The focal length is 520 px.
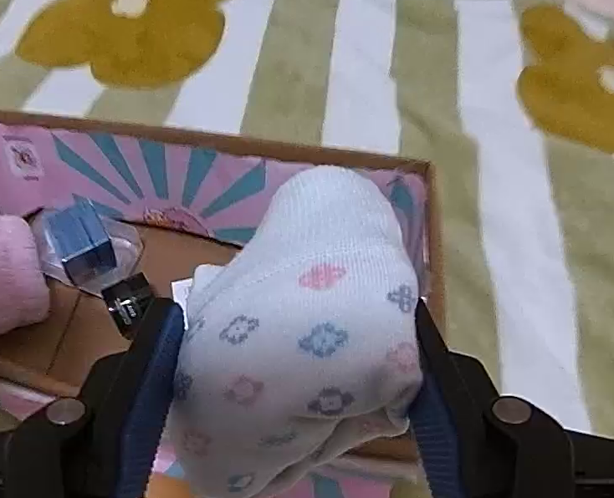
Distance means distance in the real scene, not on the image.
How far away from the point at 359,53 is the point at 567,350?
13.24 inches

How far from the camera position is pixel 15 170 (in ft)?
1.08

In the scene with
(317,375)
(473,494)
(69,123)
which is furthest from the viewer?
(69,123)

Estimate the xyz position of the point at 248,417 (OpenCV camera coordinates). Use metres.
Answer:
(-0.012, 0.035, 0.103)

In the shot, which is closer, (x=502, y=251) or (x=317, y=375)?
(x=317, y=375)

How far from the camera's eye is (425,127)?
42.8cm

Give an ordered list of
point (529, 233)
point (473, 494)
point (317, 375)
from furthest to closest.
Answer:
point (529, 233) → point (317, 375) → point (473, 494)

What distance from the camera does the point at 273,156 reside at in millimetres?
289

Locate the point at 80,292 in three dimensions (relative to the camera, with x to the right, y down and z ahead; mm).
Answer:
(-155, 33, 330)

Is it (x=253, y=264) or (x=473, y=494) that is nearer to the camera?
(x=473, y=494)

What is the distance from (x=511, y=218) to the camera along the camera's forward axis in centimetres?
37.6

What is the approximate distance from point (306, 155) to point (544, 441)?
234mm

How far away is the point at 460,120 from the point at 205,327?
384mm

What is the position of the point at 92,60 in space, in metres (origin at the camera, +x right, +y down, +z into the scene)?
(-0.213, -0.183, 0.452)

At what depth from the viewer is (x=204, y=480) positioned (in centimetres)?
11.4

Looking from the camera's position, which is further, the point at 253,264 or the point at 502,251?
the point at 502,251

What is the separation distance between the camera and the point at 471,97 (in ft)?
1.48

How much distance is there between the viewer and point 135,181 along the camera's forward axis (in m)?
0.33

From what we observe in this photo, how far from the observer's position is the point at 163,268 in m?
0.35

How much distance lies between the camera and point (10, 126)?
0.30 metres

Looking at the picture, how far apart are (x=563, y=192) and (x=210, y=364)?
1.193ft

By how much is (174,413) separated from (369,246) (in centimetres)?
5.9

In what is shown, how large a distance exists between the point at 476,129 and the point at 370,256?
1.171ft
